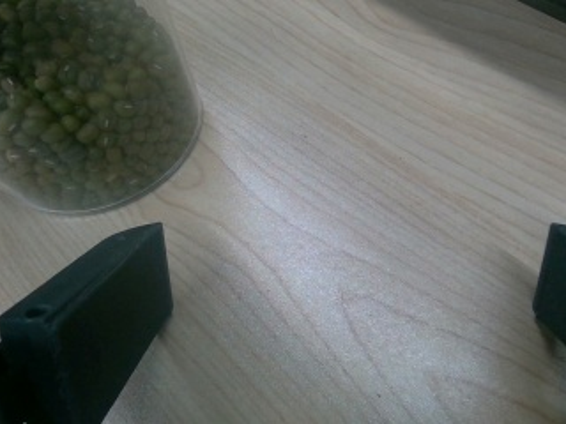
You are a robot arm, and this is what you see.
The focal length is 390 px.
From the camera, how far is pixel (411, 251), in cm?

around 8.5 cm

How much is the distance from pixel (540, 234) to pixel (301, 320), in cm?

around 5.9 cm

From the camera, how far is pixel (301, 320), in cm?

around 8.1 cm

distance from camera to pixel (492, 41), in cm?

around 11.6 cm

How far is pixel (128, 393) from where the picture was taken, in cm?

around 7.7 cm

